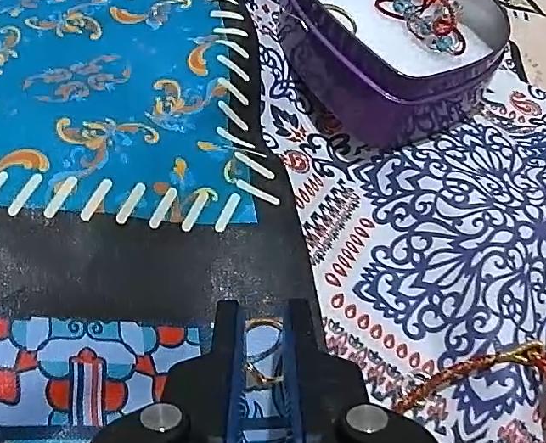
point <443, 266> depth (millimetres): 164
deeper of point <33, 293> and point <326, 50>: point <326, 50>
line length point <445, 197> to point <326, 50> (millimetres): 67
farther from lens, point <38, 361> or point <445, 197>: point <445, 197>
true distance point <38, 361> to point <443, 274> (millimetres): 123
